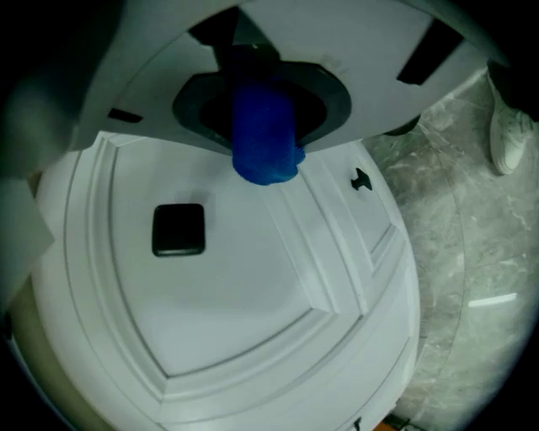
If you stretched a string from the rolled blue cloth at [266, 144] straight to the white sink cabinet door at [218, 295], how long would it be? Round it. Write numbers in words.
Ten centimetres.
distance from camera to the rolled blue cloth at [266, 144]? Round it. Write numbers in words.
Seven centimetres.
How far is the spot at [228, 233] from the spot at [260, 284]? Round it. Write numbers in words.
Four centimetres.
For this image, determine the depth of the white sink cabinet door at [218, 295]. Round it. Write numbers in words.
Seven centimetres.
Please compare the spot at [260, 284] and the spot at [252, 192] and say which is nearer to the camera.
The spot at [260, 284].
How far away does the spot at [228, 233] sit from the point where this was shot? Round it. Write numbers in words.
Nine centimetres.
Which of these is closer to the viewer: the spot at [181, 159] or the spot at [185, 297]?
The spot at [185, 297].
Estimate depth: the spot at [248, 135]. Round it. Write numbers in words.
Seven centimetres.
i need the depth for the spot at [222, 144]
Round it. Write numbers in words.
Eight centimetres.
